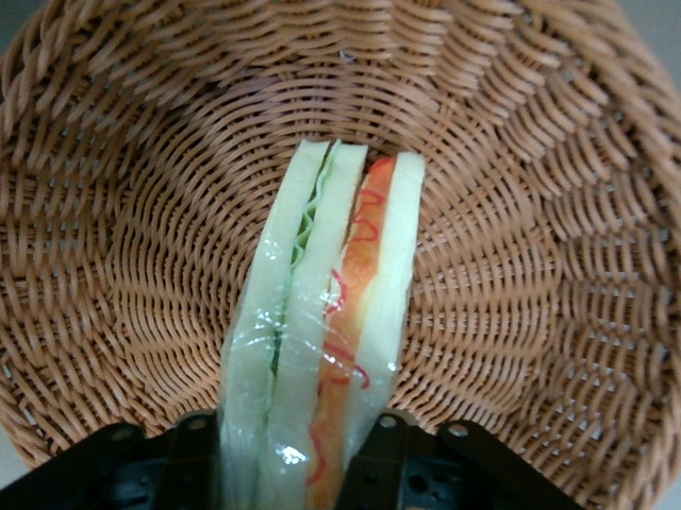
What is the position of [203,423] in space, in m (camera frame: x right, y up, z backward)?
(-0.040, -0.047, -0.118)

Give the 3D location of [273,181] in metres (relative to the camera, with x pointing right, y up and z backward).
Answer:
(-0.031, 0.036, -0.186)

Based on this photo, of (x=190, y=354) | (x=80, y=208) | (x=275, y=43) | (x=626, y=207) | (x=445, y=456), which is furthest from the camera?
(x=190, y=354)

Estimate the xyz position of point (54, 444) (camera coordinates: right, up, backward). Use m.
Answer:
(-0.136, -0.087, -0.193)

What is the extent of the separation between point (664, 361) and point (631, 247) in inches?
1.65

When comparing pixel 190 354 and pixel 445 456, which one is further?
pixel 190 354

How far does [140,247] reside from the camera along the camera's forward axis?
0.200m

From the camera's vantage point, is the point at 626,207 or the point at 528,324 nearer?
the point at 626,207

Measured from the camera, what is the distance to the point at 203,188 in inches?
7.48

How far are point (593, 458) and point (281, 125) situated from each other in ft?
0.622

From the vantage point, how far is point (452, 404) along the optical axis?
200mm

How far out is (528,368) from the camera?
0.194 metres

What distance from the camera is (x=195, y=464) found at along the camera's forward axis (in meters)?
0.089

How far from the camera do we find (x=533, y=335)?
0.609 feet

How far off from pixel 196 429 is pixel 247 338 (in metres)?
0.029

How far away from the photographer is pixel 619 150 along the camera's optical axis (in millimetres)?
136

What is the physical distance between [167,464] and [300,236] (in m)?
0.073

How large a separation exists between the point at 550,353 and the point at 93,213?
0.223 metres

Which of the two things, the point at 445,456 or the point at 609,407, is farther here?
the point at 609,407

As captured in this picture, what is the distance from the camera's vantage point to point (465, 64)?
0.501 ft

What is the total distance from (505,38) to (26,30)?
16.4 centimetres

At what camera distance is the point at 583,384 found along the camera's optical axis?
17.3cm

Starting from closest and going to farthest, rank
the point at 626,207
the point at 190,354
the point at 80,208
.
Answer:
the point at 626,207, the point at 80,208, the point at 190,354
